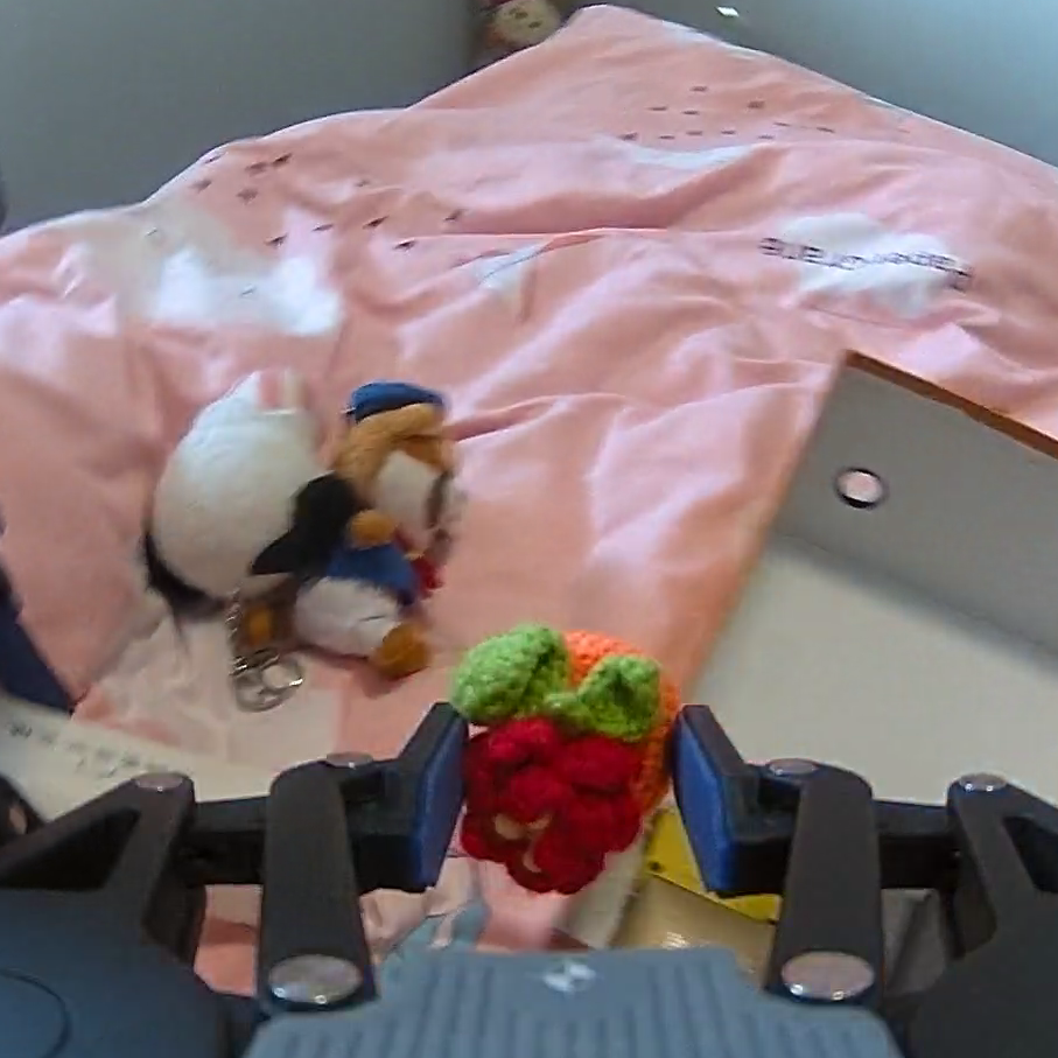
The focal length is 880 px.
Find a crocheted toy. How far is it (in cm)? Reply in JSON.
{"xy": [572, 714], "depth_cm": 13.0}
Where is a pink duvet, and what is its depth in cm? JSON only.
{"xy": [630, 240], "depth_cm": 65.7}
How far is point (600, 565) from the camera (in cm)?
41.6
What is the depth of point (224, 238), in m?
0.551
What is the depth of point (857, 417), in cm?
39.3
